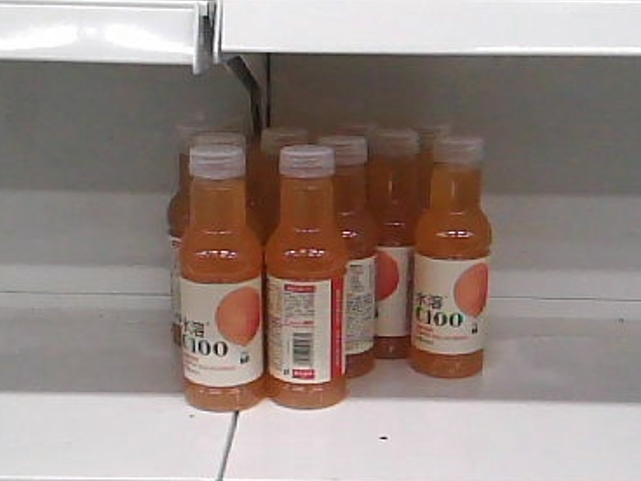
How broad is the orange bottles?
5.7 cm
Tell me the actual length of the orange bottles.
20.0 cm
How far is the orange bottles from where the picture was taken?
63.2 cm
